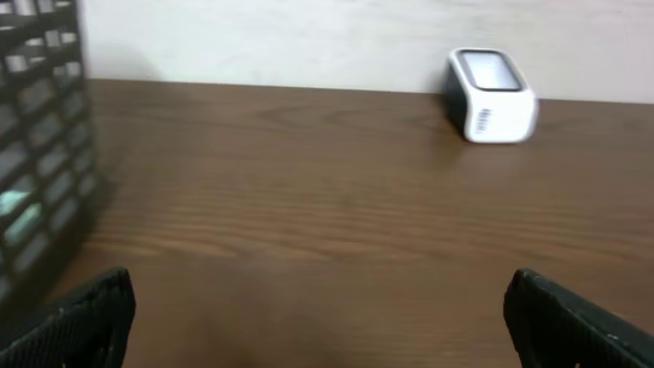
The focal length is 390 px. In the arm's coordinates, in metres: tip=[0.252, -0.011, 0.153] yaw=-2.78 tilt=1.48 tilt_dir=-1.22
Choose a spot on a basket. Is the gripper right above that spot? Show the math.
Basket: at (12, 179)
Where the gripper would land: below the picture
Error right in the picture ≈ -0.161 m
Error up in the picture ≈ 0.110 m
Picture right, in the arm's axes = (cos(yaw), sin(yaw)) = (cos(-2.78), sin(-2.78)) = (-0.935, -0.354)
Picture up, in the arm's axes = (-sin(yaw), cos(yaw)) = (0.354, -0.935)
Move = error right · picture right + error up · picture up = -0.161 · (-0.935, -0.354) + 0.110 · (0.354, -0.935) = (0.189, -0.046) m
Goal = tip + move = (0.252, -0.011) + (0.189, -0.046) = (0.441, -0.057) m
Distance to move = √(0.189² + (-0.046)²) = 0.195 m
Lined up (within 0.02 m)? 0.195 ≥ 0.02, so no
